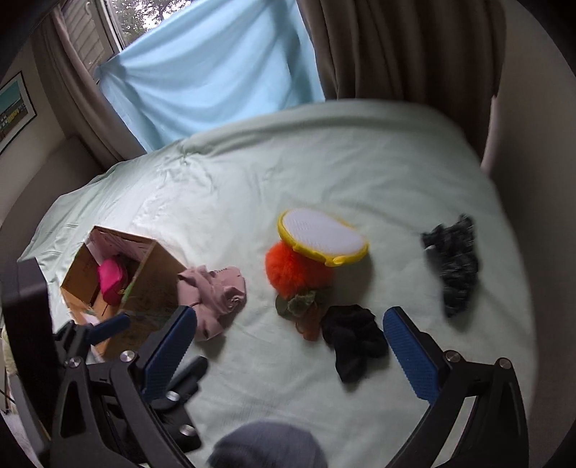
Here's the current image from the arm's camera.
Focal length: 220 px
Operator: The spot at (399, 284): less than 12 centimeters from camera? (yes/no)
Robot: no
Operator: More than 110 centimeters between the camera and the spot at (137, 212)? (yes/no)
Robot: no
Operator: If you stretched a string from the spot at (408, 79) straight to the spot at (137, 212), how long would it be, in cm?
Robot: approx. 85.8 centimeters
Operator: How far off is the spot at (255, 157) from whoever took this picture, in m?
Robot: approx. 0.472 meters
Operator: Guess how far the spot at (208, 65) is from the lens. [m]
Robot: approx. 0.647 meters
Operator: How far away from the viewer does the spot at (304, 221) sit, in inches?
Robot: approx. 9.6 inches
